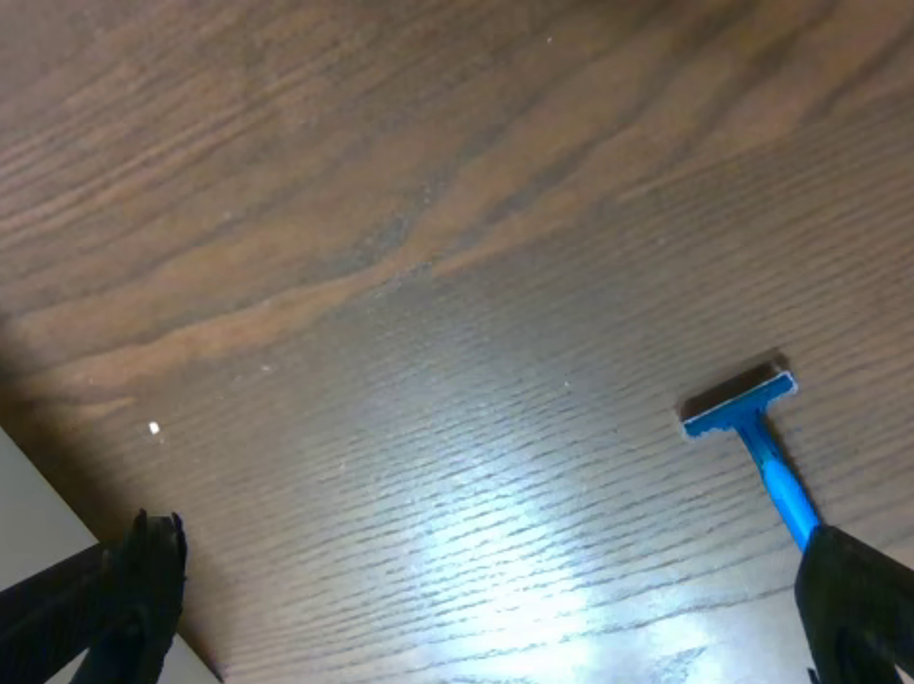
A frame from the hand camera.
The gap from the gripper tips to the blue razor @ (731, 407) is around 16.0 cm.
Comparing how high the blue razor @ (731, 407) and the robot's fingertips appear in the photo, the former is higher.
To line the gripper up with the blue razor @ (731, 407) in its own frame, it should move 8.8 cm to the right and 4.4 cm down.
